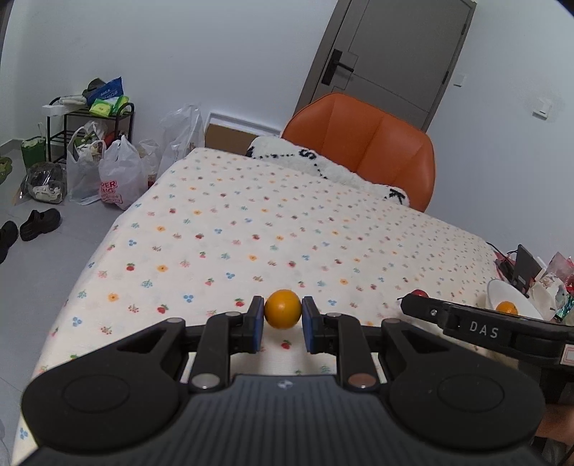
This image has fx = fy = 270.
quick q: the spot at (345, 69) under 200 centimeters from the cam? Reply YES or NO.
YES.
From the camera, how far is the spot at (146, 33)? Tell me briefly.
I'd estimate 109.8 centimeters.
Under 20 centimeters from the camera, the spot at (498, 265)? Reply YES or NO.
NO.
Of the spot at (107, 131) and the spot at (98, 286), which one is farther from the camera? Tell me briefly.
My answer is the spot at (107, 131).
